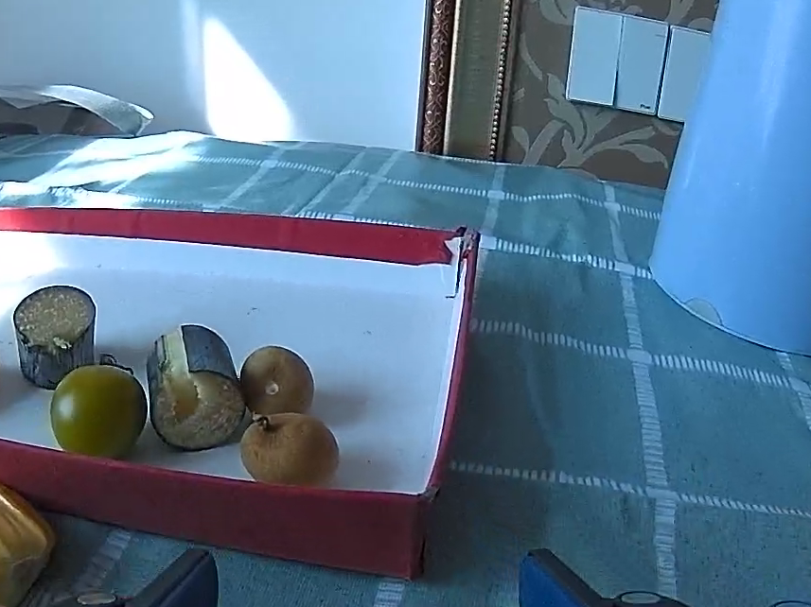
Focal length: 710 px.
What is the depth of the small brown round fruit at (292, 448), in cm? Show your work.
True span ≈ 3.1 cm
Endpoints: (240, 445), (338, 451)
Apparent span = sqrt((338 - 240)^2 + (451 - 445)^2) = 98 px
Depth = focal length * true span / apparent span = 710 * 3.1 / 98 = 22.5 cm
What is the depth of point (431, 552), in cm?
22.4
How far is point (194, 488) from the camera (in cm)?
19.8
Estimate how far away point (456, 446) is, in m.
0.268
